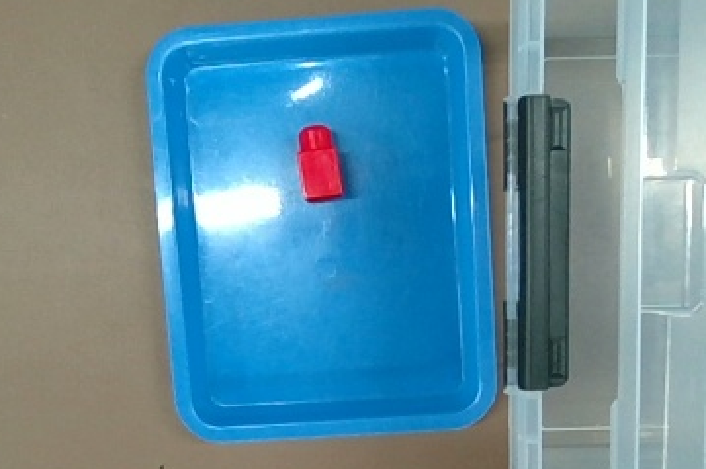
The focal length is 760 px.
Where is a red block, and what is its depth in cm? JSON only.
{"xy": [317, 165], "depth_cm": 58.9}
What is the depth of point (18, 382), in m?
0.65
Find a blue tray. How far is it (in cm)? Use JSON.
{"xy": [190, 358], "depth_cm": 62.1}
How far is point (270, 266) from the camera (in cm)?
63.2
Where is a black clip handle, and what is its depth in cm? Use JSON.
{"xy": [542, 243], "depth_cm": 44.5}
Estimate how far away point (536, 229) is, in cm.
44.4
